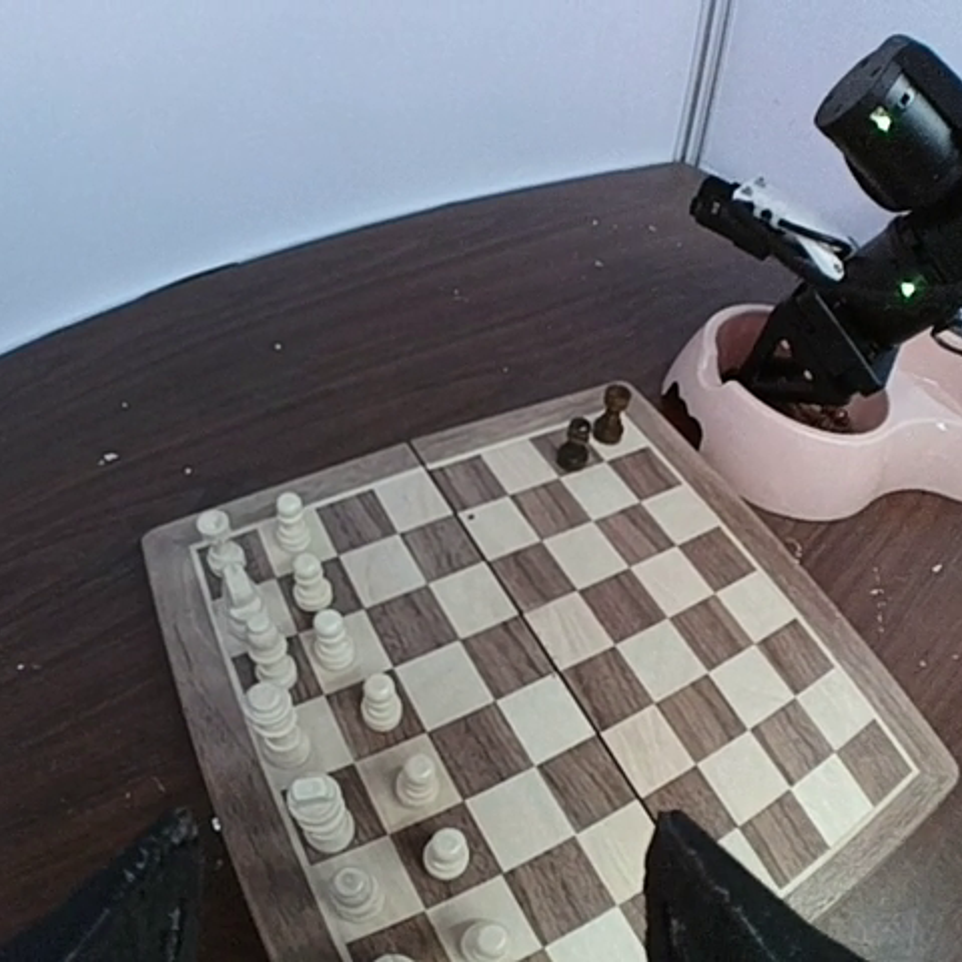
Operator: Tell me the along-axis distance from the gripper's tips to the board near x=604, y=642.
1. 6.3 inches
2. 29.1 inches
3. 13.6 inches
4. 2.9 inches
Robot: 1
Operator: Figure out whether the board lies left or right of the hand.
1. left
2. right
Robot: 2
Operator: How far should I advance the hand so its fingertips are level with the dark pawn near x=572, y=455?
1. 10.0 inches
2. 2.5 inches
3. 5.0 inches
Robot: 1
Operator: I need the distance between the fingertips and the pink bowl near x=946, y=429.
1. 16.7 inches
2. 30.7 inches
Robot: 1
